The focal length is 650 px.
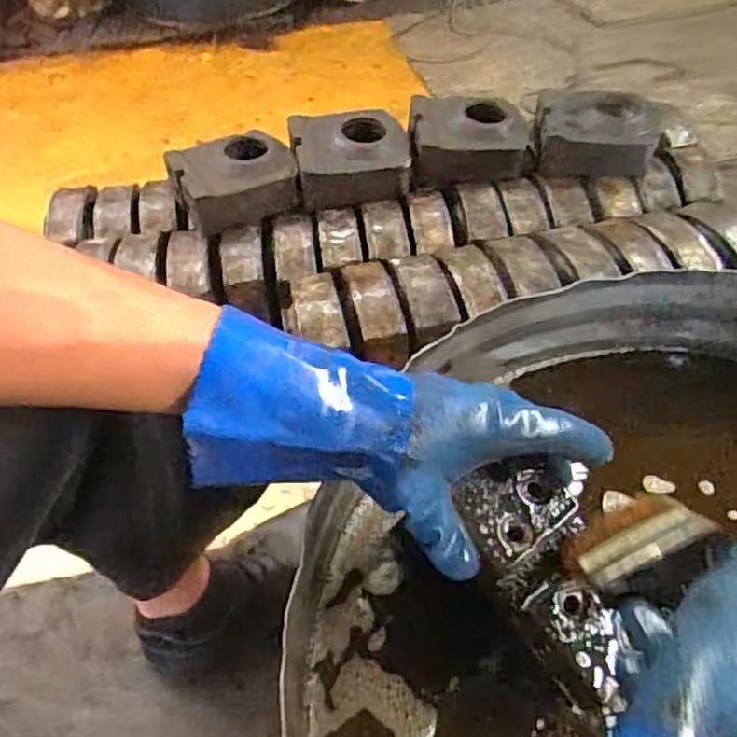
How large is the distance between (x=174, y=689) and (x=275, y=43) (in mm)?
1989

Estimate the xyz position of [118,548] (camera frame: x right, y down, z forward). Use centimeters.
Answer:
(-21.6, 15.5, 56.3)

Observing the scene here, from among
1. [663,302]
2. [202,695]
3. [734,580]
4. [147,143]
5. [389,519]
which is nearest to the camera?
[734,580]

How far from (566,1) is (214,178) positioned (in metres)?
1.744

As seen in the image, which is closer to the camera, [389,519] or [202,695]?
[389,519]

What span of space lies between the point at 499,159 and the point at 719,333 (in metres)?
0.578

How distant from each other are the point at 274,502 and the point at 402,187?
1.818 ft

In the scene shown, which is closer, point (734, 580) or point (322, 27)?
point (734, 580)

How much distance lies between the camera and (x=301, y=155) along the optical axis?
1079mm

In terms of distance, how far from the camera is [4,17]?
234.9 cm

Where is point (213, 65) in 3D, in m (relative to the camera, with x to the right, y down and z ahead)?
(-0.478, -0.931, 2.002)

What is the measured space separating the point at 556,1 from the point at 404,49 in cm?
62.1

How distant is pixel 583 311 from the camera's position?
0.578m

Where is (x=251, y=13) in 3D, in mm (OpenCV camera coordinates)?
(-400, -1213, 2224)

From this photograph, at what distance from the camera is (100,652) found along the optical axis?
77.3 centimetres

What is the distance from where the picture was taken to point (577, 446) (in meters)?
0.392

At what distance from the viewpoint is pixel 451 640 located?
0.454m

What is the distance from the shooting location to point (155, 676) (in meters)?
0.749

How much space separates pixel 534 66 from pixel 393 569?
1.782 m

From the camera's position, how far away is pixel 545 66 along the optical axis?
1.877 metres

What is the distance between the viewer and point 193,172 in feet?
3.434

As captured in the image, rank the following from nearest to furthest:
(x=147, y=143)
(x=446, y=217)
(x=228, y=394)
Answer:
(x=228, y=394)
(x=446, y=217)
(x=147, y=143)

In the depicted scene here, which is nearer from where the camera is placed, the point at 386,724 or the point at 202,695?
the point at 386,724
